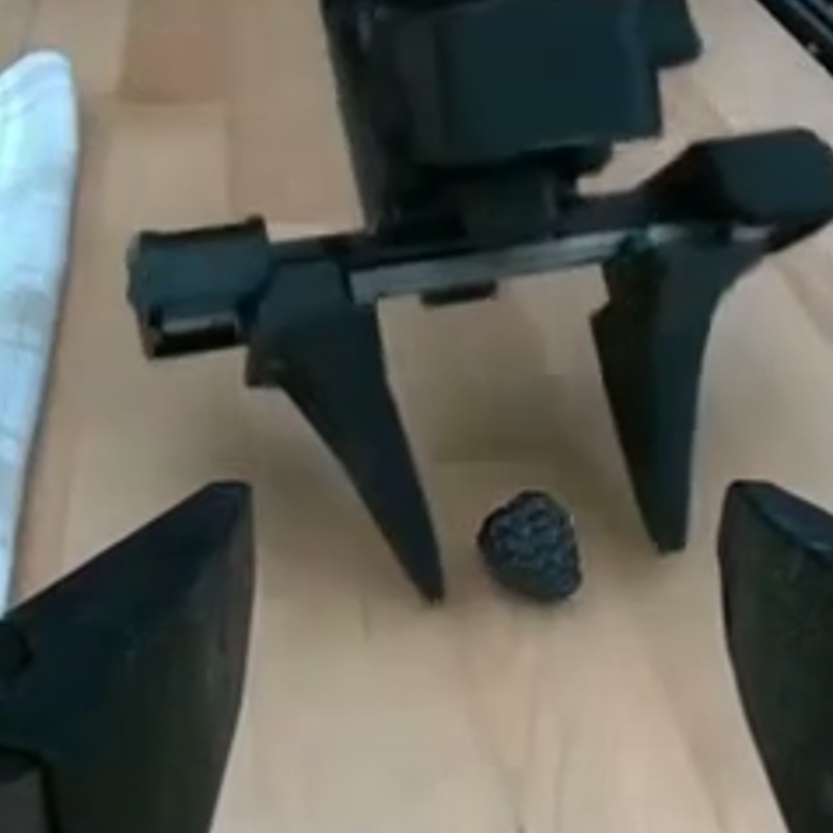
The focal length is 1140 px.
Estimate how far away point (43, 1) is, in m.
0.58
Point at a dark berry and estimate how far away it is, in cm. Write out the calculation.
Position in the image: (533, 544)
Opposite edges: (509, 502), (559, 602)
Span in pixels = √((559 − 509)² + (602 − 502)²) = 112 px
Physical span ≈ 2.7 cm
Distance = focal length × physical span / span in pixels = 1140 × 2.7 / 112 = 27.5 cm
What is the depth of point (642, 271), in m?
0.30
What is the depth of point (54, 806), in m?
0.06
